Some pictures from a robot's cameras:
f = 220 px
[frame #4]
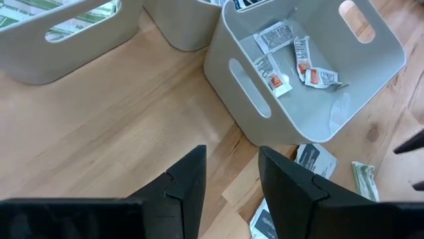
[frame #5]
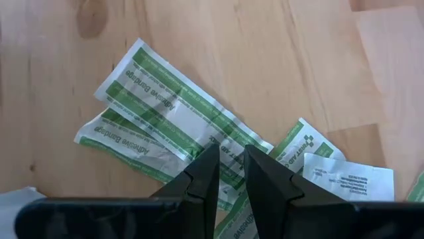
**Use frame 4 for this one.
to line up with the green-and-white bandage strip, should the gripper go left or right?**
right

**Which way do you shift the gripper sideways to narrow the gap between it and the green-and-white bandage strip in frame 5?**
left

